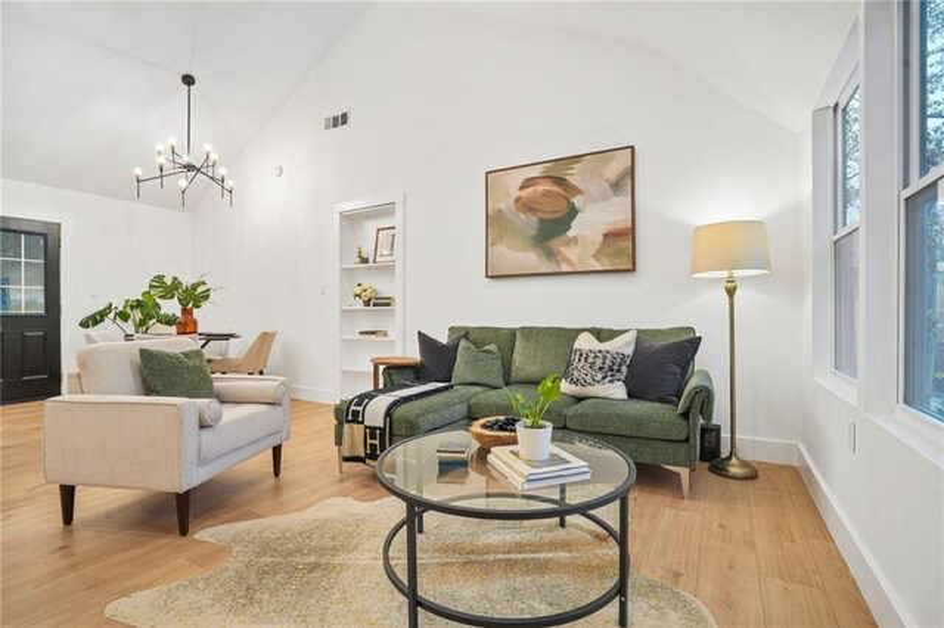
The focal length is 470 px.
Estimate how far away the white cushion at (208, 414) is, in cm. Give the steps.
Edge pixels: (193, 400), (219, 422)
Actual size ≈ 16.5 cm
Apparent size = √((219 − 193)² + (422 − 400)²) = 34 px
Depth = focal length × actual size ÷ apparent size = 470 × 16.5 ÷ 34 = 228.1 cm
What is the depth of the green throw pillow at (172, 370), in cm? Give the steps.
Edge pixels: (140, 373), (211, 373)
Actual size ≈ 38.2 cm
Apparent size = 211 − 140 = 71 px
Depth = focal length × actual size ÷ apparent size = 470 × 38.2 ÷ 71 = 252.9 cm
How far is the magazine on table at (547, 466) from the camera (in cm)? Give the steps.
Edge pixels: (496, 460), (588, 463)
Actual size ≈ 31.7 cm
Apparent size = √((588 − 496)² + (463 − 460)²) = 92 px
Depth = focal length × actual size ÷ apparent size = 470 × 31.7 ÷ 92 = 161.9 cm
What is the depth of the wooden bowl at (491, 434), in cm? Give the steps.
Edge pixels: (469, 432), (516, 432)
Actual size ≈ 18.3 cm
Apparent size = 516 − 469 = 47 px
Depth = focal length × actual size ÷ apparent size = 470 × 18.3 ÷ 47 = 183.0 cm
